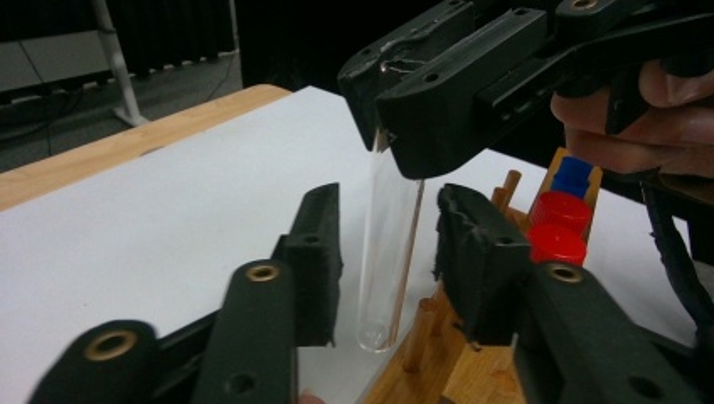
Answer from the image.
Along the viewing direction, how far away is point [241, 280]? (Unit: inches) I'd say 2.8 inches.
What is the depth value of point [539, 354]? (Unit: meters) Around 0.068 meters.
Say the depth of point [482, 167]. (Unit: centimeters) Around 42.6 centimeters.
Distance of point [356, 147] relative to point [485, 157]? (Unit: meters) roughly 0.159 meters
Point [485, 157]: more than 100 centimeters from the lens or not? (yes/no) No
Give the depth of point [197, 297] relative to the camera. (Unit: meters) I'd estimate 0.251 meters.
